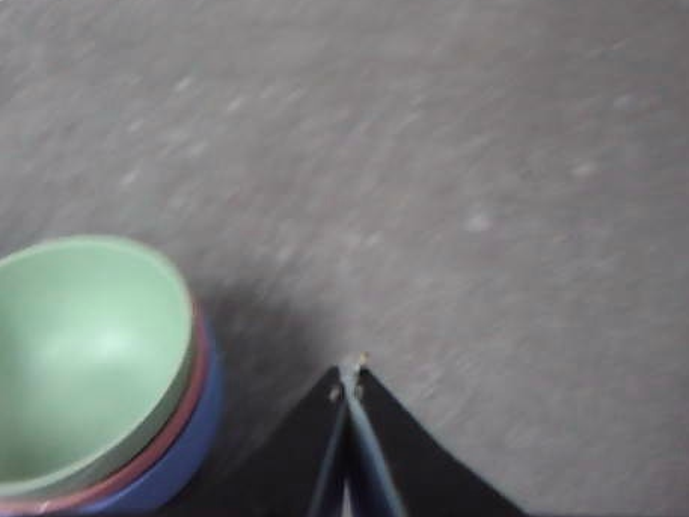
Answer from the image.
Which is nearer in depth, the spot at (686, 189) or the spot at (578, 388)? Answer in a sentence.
Measured from the camera, the closer of the spot at (686, 189) and the spot at (578, 388) is the spot at (578, 388).
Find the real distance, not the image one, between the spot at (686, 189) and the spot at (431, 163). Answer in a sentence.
Taking depth into account, the spot at (686, 189) and the spot at (431, 163) are 182 mm apart.
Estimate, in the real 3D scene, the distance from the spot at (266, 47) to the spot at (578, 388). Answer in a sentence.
The 3D distance between the spot at (266, 47) and the spot at (578, 388) comes to 487 mm.
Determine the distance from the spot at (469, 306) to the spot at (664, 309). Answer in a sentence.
A straight line from the spot at (469, 306) to the spot at (664, 309) would be 115 mm long.
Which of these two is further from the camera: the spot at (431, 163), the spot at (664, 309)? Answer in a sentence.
Between the spot at (431, 163) and the spot at (664, 309), the object deeper in the scene is the spot at (431, 163).
